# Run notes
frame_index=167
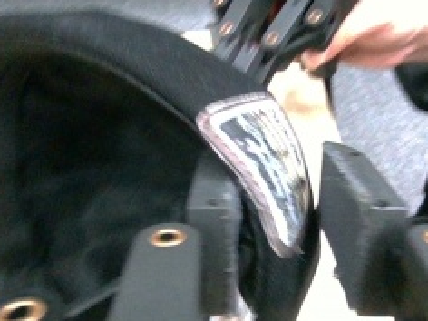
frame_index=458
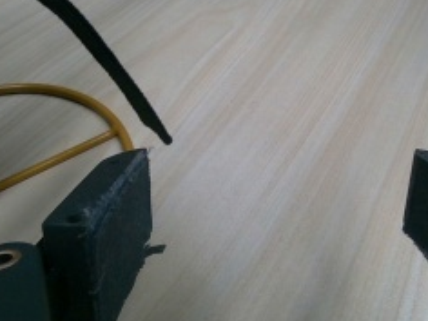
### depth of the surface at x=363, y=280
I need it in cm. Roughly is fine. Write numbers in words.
fifteen centimetres

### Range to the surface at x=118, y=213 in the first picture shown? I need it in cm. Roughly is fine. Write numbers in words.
twenty centimetres

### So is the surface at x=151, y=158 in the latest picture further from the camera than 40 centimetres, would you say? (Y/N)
N

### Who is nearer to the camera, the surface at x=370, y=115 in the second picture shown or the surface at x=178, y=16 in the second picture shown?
the surface at x=370, y=115 in the second picture shown

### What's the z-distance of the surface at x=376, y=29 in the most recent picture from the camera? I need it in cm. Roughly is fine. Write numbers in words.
twenty-four centimetres

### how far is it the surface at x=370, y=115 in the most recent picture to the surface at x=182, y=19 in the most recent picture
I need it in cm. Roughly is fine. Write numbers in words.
fourteen centimetres

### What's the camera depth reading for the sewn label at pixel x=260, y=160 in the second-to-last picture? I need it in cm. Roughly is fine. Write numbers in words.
nine centimetres

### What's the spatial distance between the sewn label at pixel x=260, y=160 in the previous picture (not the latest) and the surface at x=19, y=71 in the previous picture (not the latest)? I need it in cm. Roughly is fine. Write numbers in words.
eleven centimetres

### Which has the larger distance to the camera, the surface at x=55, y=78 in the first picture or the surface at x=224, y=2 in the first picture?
the surface at x=224, y=2 in the first picture

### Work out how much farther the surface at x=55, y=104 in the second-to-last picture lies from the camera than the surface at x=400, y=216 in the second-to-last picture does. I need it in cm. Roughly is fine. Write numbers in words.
ten centimetres

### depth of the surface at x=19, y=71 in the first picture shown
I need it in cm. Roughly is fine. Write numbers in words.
fifteen centimetres

